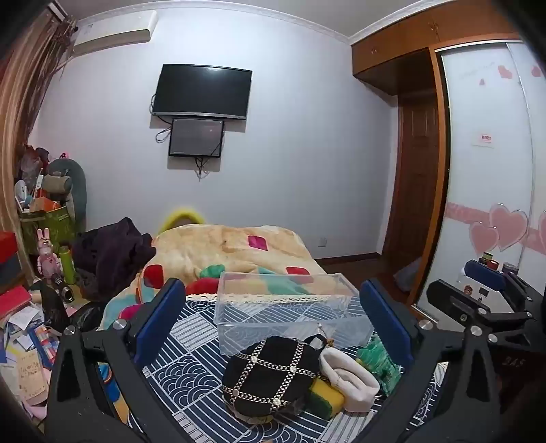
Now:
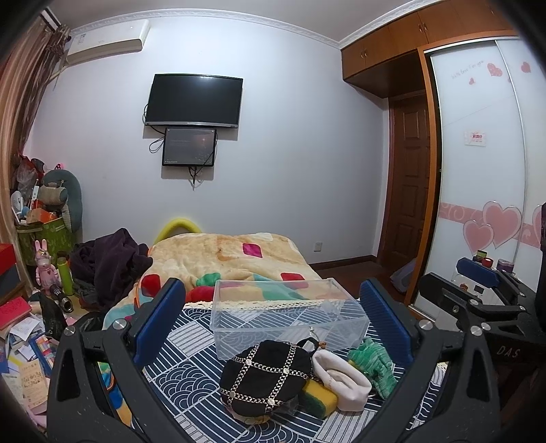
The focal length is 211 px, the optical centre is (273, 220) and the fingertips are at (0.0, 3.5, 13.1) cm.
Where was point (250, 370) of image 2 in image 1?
[255, 368]
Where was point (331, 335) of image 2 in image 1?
[337, 332]
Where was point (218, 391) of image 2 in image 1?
[220, 388]
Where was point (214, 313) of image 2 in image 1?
[218, 306]
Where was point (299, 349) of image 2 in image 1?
[307, 346]
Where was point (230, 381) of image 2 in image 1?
[234, 379]
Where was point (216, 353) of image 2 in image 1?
[219, 348]
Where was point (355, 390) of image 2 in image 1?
[363, 390]
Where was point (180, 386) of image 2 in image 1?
[180, 382]
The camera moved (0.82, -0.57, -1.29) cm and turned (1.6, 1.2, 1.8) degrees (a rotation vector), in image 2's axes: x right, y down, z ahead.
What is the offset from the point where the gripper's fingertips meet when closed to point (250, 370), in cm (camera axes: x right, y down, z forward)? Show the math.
Match in image 1: (255, 368)
Lens distortion: too large to triangulate
Depth ≈ 20.2 cm
Right of the camera ≈ -2.7 cm
Down from the camera ≈ 17.9 cm
Offset = (right, down, depth) - fingertips = (-2.7, 17.9, 20.2) - (0.0, 3.5, 13.1) = (-2.7, 14.4, 7.1) cm
Would the fingertips close on that exact spot? no
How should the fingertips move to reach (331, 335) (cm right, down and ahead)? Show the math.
Match in image 1: (337, 332)
Lens distortion: too large to triangulate
Depth ≈ 29.3 cm
Right of the camera ≈ 9.3 cm
Down from the camera ≈ 18.5 cm
Offset = (right, down, depth) - fingertips = (9.3, 18.5, 29.3) - (0.0, 3.5, 13.1) = (9.3, 15.0, 16.2) cm
Would the fingertips close on that exact spot? no
